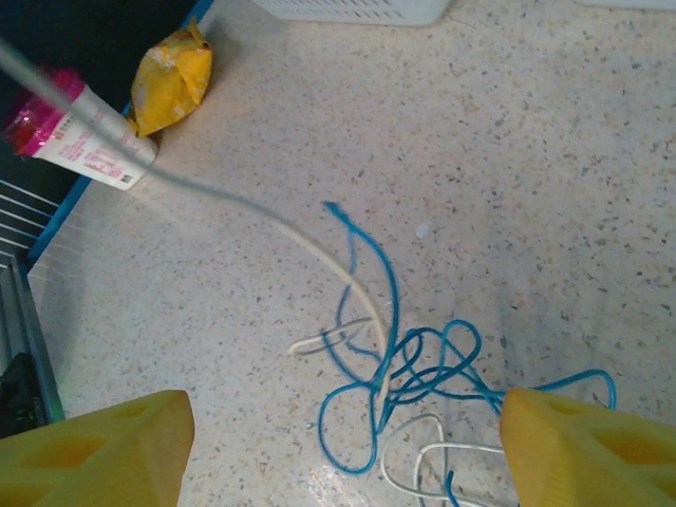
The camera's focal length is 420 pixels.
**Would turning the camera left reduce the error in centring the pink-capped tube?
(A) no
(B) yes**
(B)

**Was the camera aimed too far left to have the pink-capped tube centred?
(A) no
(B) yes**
(A)

